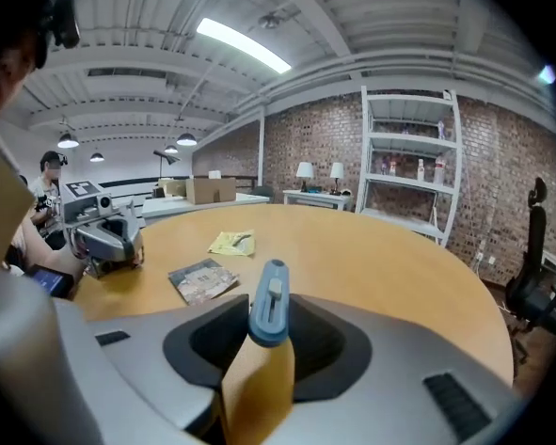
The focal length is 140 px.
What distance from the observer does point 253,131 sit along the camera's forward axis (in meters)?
2.972

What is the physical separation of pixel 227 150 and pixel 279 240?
165.06 inches

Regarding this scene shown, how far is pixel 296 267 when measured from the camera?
0.234m

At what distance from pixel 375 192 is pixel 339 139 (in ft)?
3.114

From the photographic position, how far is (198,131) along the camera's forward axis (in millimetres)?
4235

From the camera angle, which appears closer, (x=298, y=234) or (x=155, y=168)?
(x=298, y=234)

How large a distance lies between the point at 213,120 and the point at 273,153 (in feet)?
7.732

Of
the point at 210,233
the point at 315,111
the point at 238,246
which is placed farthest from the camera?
the point at 315,111

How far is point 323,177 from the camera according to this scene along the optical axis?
2.224m

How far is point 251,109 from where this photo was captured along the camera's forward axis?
2.854 metres

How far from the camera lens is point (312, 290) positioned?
0.180 meters

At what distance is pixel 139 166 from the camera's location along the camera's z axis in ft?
11.519

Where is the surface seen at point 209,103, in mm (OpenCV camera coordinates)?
(-1691, -3079, 2815)

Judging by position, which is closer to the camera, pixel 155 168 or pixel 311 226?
pixel 311 226

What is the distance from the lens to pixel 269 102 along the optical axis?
8.339 ft

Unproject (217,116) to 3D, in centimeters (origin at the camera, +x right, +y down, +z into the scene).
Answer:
(-166.7, -308.7, 335.3)

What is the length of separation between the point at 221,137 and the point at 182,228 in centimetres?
448.6
